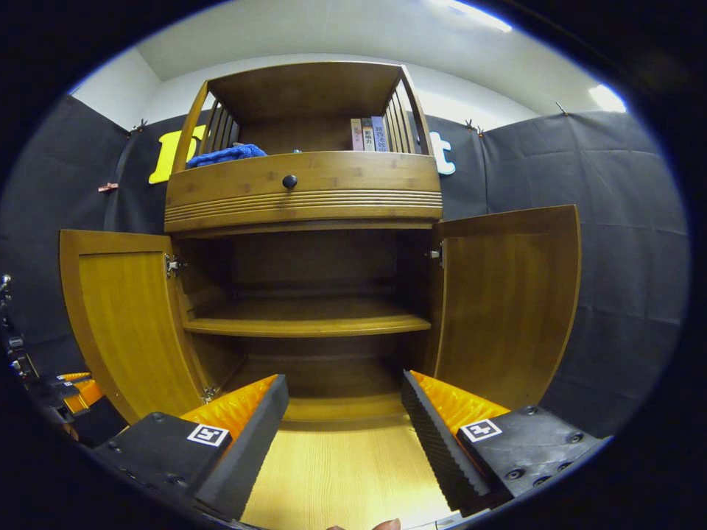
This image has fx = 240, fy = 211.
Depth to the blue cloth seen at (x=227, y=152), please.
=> 16.3 in
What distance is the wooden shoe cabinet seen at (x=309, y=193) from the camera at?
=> 15.9 in
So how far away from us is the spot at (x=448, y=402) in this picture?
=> 3.8 in
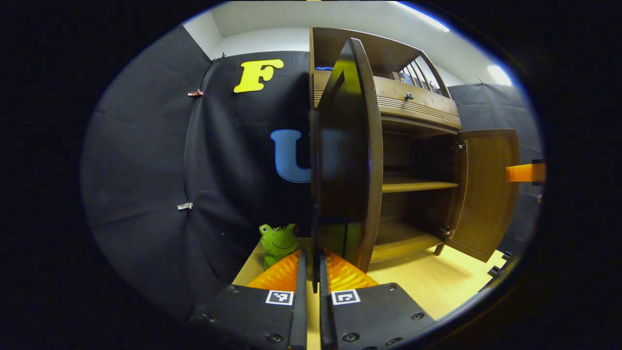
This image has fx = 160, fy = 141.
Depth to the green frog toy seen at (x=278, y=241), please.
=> 19.0 in
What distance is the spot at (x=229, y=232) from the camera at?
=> 31.1 in
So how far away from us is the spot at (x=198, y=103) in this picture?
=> 24.5 in
